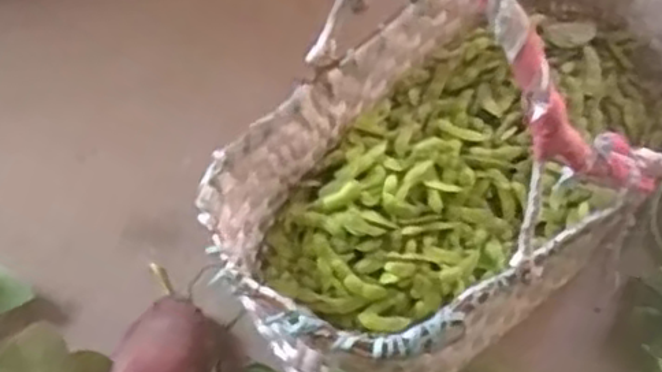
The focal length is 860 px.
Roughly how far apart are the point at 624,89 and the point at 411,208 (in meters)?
0.267

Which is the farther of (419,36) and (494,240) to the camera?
(419,36)

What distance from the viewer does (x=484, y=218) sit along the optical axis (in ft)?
2.533

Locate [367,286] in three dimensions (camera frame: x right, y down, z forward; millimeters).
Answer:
(33, 88, 741)

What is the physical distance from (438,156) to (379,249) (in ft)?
0.325

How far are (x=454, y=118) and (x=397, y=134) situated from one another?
6.0 centimetres

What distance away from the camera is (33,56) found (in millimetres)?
1095

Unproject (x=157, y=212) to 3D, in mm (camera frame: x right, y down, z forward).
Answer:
(-176, 30, 904)

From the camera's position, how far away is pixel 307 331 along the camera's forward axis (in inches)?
24.75

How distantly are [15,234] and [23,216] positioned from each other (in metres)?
0.023

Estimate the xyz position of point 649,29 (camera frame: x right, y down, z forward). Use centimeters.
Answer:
(33.2, -16.2, 89.2)

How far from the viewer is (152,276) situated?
86.4 cm

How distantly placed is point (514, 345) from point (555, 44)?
30.0cm

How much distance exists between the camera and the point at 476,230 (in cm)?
76.8

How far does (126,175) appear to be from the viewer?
93.0 centimetres

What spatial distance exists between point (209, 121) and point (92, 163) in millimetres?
140

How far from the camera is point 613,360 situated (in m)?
0.777

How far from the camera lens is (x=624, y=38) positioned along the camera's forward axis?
900mm

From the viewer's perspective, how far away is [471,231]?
30.18 inches
